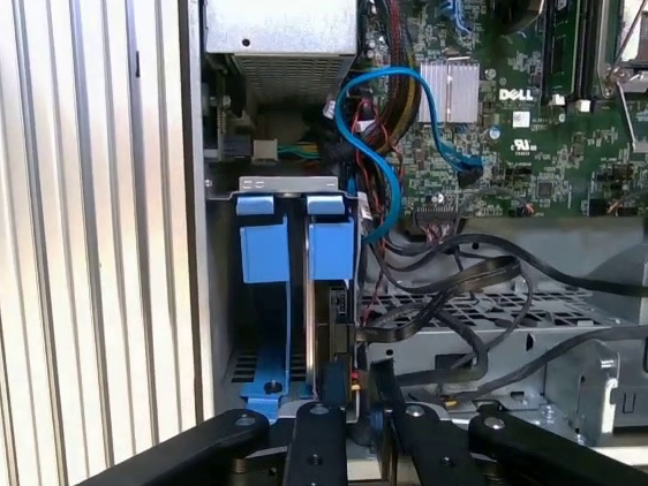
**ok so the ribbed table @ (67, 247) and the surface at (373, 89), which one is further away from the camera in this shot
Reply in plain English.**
The ribbed table @ (67, 247) is more distant.

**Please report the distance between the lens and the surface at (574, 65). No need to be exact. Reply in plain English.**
About 32 cm from the camera.

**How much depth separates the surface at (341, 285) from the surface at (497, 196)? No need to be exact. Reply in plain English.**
About 14 cm.

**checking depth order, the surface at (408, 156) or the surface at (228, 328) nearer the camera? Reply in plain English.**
The surface at (228, 328), I think.

